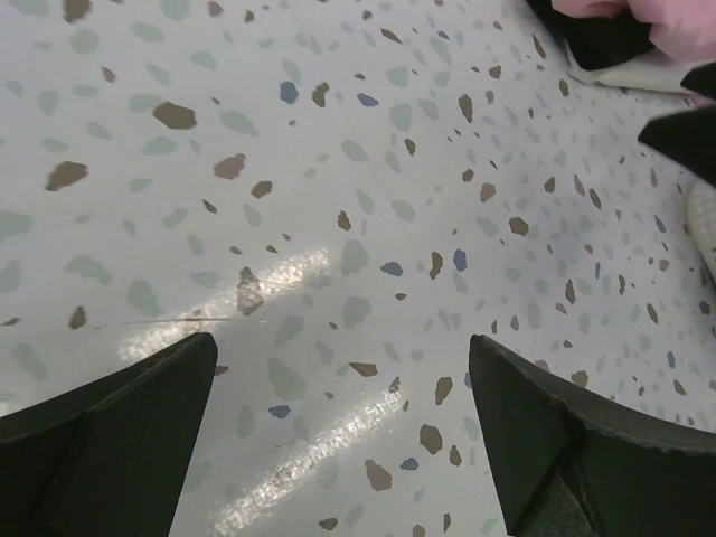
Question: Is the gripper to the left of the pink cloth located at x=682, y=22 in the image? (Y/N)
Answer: Y

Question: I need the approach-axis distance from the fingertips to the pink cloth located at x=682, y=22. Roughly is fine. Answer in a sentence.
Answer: The pink cloth located at x=682, y=22 lies ahead of the gripper tips, along the gripper axis, by 33 centimeters.

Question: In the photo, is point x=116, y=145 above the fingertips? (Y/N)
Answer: Y.

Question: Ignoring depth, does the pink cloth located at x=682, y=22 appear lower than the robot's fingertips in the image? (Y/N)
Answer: N.

